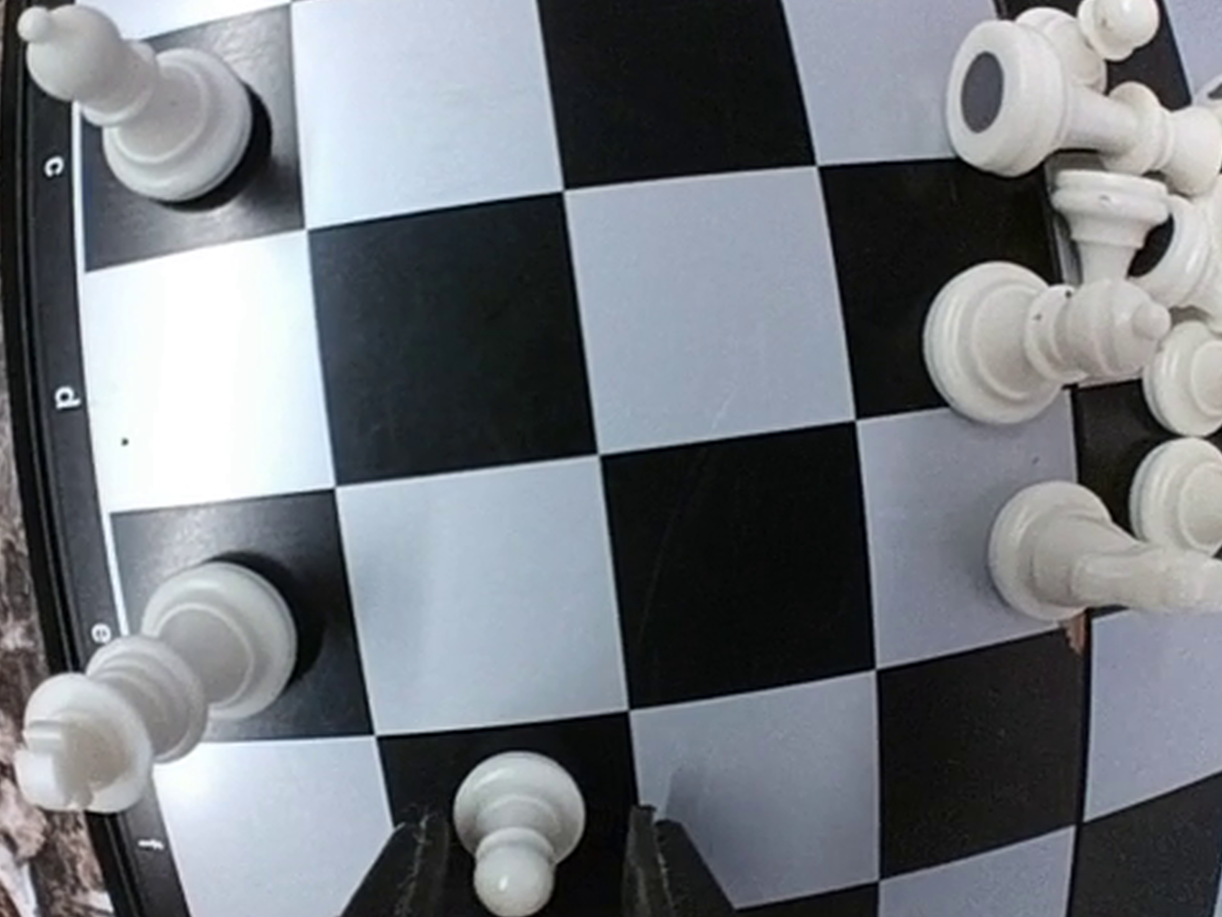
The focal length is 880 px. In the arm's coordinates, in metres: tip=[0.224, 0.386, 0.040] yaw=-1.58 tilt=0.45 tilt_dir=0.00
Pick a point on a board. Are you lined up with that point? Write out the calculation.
Board: at (526, 359)
Where the gripper would land: (537, 859)
Offset right in the image ≈ -0.001 m
Offset up in the image ≈ 0.058 m
Image right, in the arm's axes = (cos(yaw), sin(yaw)) = (cos(-1.58), sin(-1.58)) = (-0.009, -1.000)
Image up, in the arm's axes = (-sin(yaw), cos(yaw)) = (1.000, -0.009)
Move = offset right × image right + offset up × image up = -0.001 × (-0.009, -1.000) + 0.058 × (1.000, -0.009) = (0.058, 0.000) m
New position = tip + move = (0.224, 0.386) + (0.058, 0.000) = (0.282, 0.386) m
Distance to move = √(0.058² + 0.000²) = 0.058 m
Lined up (within 0.02 m)? 0.058 ≥ 0.02, so no
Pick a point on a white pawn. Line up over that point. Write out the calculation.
White pawn: at (175, 111)
Where the gripper would land: (537, 859)
Offset right in the image ≈ -0.041 m
Offset up in the image ≈ 0.087 m
Image right, in the arm's axes = (cos(yaw), sin(yaw)) = (cos(-1.58), sin(-1.58)) = (-0.009, -1.000)
Image up, in the arm's axes = (-sin(yaw), cos(yaw)) = (1.000, -0.009)
Move = offset right × image right + offset up × image up = -0.041 × (-0.009, -1.000) + 0.087 × (1.000, -0.009) = (0.087, 0.040) m
New position = tip + move = (0.224, 0.386) + (0.087, 0.040) = (0.311, 0.426) m
Distance to move = √(0.087² + 0.040²) = 0.096 m
Lined up before moving (within 0.02 m)? 0.096 ≥ 0.02, so no
